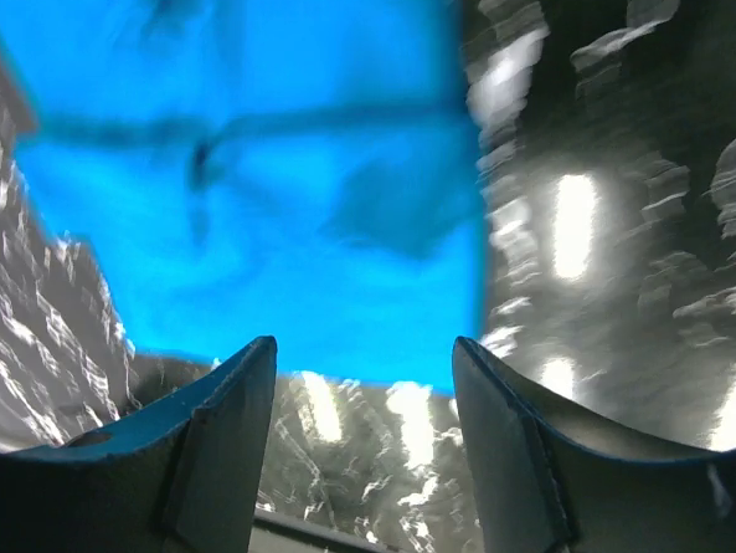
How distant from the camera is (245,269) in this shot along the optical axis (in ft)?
0.83

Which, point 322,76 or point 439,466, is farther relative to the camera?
point 439,466

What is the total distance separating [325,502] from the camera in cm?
38.8

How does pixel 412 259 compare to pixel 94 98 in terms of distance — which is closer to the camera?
pixel 412 259

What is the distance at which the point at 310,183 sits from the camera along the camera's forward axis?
216mm

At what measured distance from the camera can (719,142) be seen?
0.16 m

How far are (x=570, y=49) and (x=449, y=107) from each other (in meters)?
0.04

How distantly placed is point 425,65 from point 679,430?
0.674 ft

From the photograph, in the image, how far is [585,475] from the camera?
0.194 feet

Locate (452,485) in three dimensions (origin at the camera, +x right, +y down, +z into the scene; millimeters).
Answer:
(56, 137, 317)

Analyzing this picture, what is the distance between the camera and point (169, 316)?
0.29 metres

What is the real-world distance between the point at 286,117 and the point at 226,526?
15.8 cm

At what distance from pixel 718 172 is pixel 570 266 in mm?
61

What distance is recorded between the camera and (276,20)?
18.4 cm

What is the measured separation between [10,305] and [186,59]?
308 mm

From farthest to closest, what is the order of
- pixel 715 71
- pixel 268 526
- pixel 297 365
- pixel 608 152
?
1. pixel 268 526
2. pixel 297 365
3. pixel 608 152
4. pixel 715 71

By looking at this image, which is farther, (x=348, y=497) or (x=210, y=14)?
(x=348, y=497)

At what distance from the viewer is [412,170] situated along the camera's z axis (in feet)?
0.65

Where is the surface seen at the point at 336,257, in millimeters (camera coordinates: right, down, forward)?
(-15, -9, 233)

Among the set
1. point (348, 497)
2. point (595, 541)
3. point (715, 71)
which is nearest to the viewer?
point (595, 541)

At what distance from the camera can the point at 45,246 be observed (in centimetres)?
33.1

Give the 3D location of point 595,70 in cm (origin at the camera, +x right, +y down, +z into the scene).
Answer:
(7.6, -6.9, 16.3)

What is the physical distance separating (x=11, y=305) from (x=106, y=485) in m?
0.43
